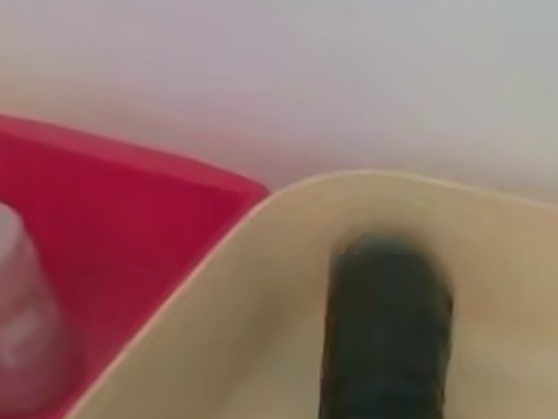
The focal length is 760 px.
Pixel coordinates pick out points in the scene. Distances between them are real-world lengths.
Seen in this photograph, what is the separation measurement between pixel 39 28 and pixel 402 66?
0.200 metres

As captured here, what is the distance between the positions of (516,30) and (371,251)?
104 millimetres

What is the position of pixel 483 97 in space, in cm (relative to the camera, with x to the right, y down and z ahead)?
(8.6, -4.7, 31.9)

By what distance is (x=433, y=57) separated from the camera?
32.1 centimetres

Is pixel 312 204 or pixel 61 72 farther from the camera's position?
pixel 61 72

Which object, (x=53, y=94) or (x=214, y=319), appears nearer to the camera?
(x=214, y=319)

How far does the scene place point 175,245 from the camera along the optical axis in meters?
0.359

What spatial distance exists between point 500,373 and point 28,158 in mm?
238

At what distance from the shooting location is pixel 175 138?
41.7 cm

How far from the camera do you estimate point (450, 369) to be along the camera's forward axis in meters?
0.318

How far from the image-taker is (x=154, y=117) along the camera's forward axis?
1.369ft

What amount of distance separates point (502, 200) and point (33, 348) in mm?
191

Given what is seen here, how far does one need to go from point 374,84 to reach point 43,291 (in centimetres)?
16.3

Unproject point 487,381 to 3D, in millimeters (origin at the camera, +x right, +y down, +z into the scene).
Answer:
(88, 73, 312)

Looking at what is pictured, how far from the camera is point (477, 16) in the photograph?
11.85 inches

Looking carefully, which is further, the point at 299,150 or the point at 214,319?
the point at 299,150

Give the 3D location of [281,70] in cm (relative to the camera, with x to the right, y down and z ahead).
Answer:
(0.2, -6.4, 36.3)

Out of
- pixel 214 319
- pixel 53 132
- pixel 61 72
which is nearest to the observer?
pixel 214 319

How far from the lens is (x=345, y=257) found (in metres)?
0.315

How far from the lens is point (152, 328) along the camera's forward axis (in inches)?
9.95

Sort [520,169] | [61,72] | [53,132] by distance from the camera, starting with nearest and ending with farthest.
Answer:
[520,169] < [53,132] < [61,72]

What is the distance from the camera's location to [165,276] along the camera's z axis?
0.372 m

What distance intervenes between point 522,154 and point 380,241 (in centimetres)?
7.3
